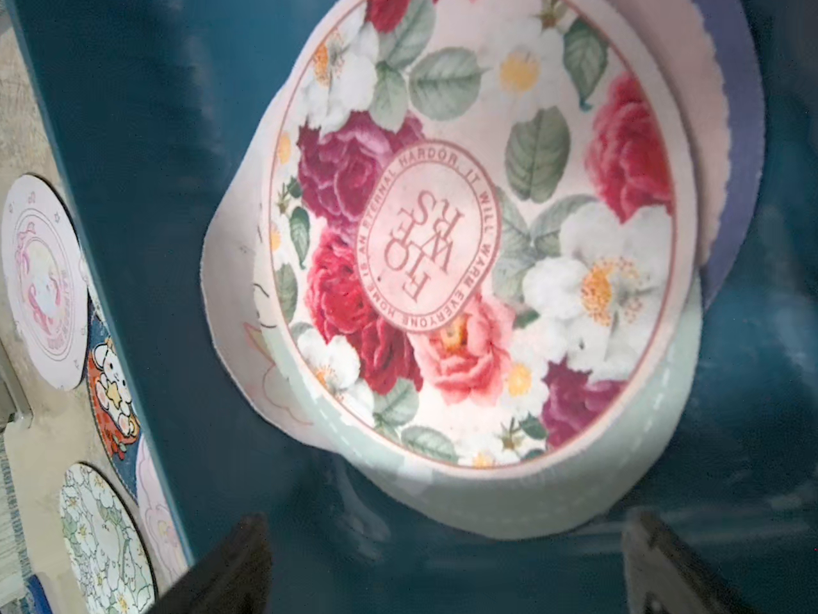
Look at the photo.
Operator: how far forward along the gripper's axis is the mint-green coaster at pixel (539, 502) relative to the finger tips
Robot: 0.056 meters.
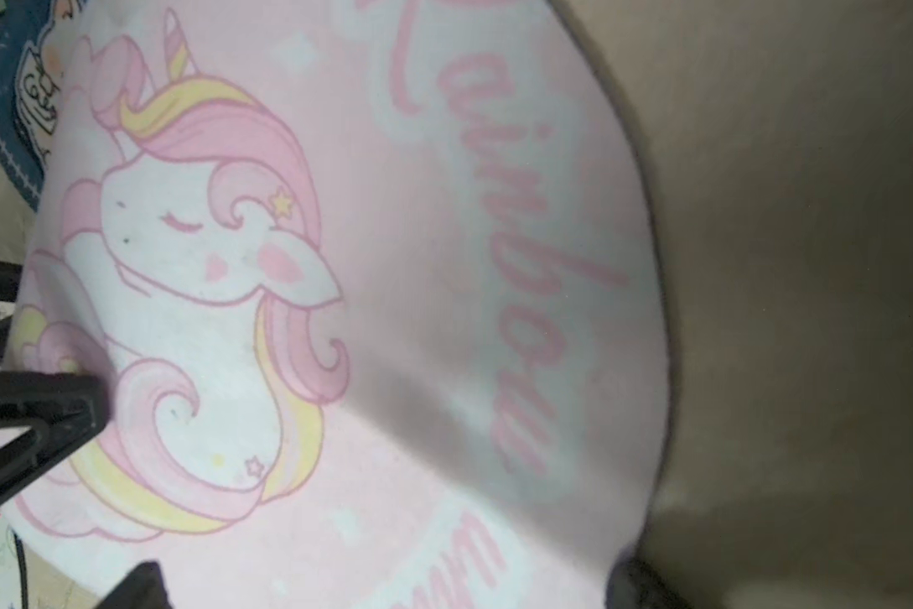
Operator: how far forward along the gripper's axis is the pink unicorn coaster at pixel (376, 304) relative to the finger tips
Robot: 0.037 meters.
